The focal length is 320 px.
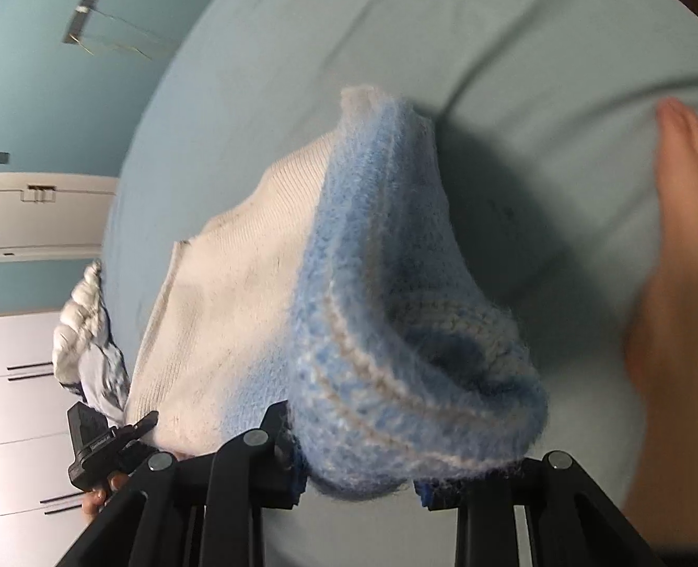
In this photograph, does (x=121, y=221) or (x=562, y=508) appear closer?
(x=562, y=508)

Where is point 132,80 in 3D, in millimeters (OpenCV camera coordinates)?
(-1086, -1028, 1091)

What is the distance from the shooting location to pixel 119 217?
2.113 feet

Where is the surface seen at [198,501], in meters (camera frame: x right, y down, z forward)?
(-0.038, 0.053, 0.059)

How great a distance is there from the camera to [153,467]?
0.060m

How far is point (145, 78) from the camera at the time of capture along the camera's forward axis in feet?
3.706

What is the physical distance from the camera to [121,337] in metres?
0.655

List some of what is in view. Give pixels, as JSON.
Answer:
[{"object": "fuzzy light-blue knitted cuff", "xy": [400, 358]}]

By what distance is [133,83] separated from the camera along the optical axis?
1.109 metres

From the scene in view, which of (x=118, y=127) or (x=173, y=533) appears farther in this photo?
(x=118, y=127)

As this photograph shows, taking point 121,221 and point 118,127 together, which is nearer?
point 121,221

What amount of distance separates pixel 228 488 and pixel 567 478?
0.266 feet

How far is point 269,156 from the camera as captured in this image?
293mm

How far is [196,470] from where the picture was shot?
65 millimetres

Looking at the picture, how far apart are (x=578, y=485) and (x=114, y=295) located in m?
0.914

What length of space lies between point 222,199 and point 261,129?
0.093m

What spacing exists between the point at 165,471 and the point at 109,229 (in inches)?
36.77

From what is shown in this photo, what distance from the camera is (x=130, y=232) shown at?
57.6 centimetres
